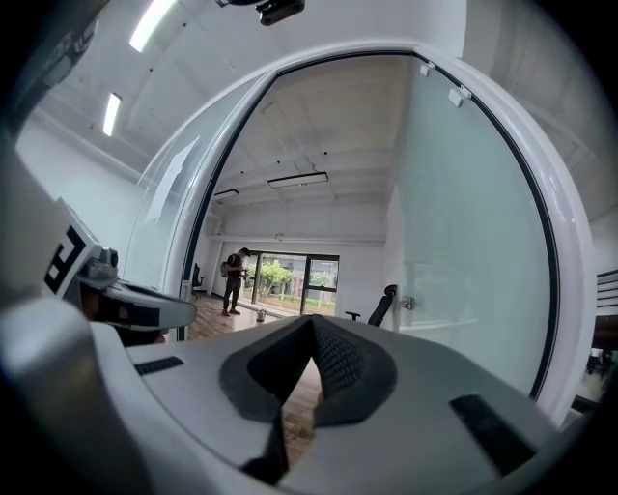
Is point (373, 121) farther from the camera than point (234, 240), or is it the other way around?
Between point (373, 121) and point (234, 240), the one lying at greater depth is point (234, 240).

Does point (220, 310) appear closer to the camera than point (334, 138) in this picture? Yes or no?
No.

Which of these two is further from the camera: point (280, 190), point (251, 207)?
In terms of distance to the camera, between point (280, 190) and point (251, 207) the larger belongs to point (251, 207).

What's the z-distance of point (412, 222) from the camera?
Point (412, 222) lies at roughly 0.85 m from the camera.

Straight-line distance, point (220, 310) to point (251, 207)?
Measured point to point, point (220, 310) and point (251, 207) are 3.49 m apart.

